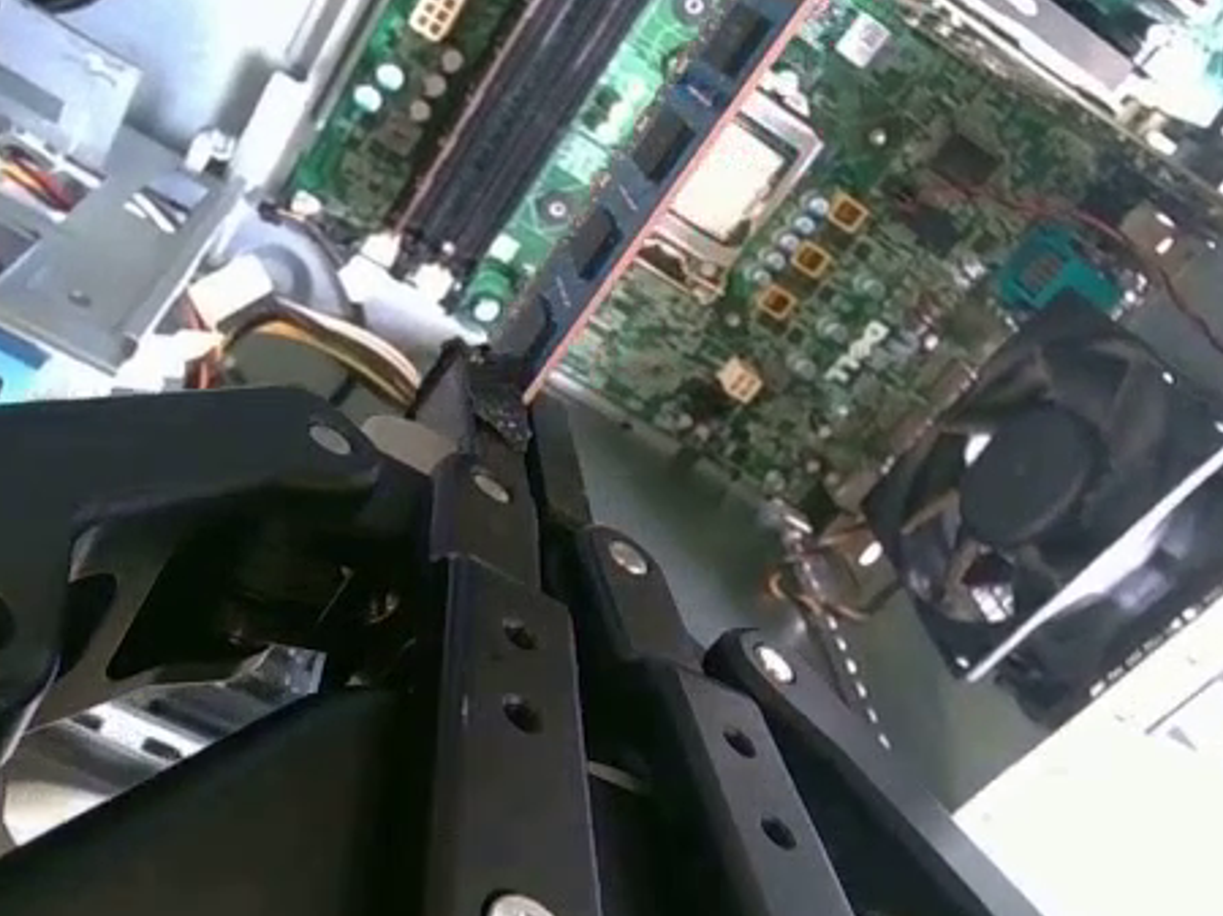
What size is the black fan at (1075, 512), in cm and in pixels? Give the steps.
True size ≈ 8.9 cm
Endpoints: (941, 647), (1195, 393)
Size in the image = √((1195 - 941)² + (647 - 393)²) = 359 px
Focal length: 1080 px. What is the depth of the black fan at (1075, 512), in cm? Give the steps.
Distance from the camera = focal length · true size / size in the image = 1080 · 8.9 / 359 = 26.8 cm
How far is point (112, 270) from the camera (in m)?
0.28
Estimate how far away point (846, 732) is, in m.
0.11
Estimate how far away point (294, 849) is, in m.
0.07
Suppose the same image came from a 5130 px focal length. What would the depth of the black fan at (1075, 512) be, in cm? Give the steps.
Distance from the camera = focal length · true size / size in the image = 5130 · 8.9 / 359 = 127.2 cm
